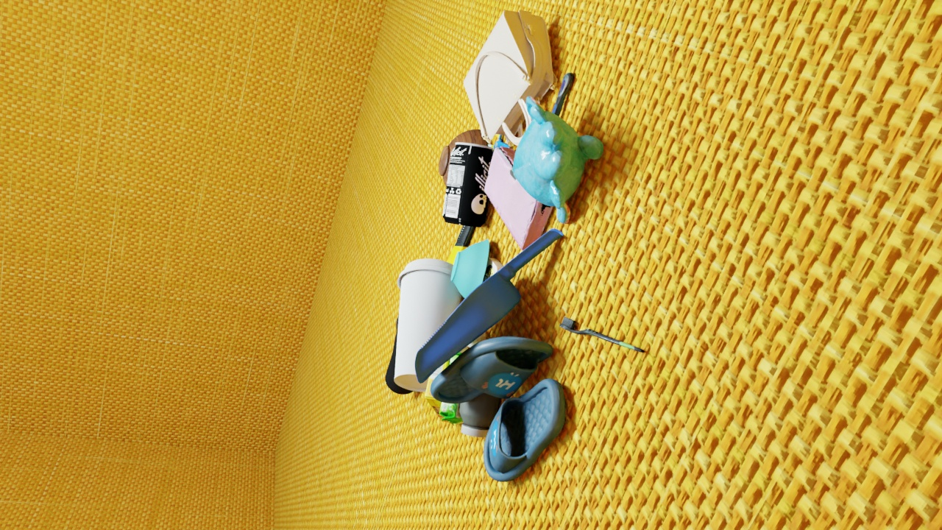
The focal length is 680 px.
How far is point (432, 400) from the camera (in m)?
1.127
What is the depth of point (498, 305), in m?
0.955
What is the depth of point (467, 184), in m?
1.197
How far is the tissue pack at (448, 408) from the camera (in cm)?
110.5
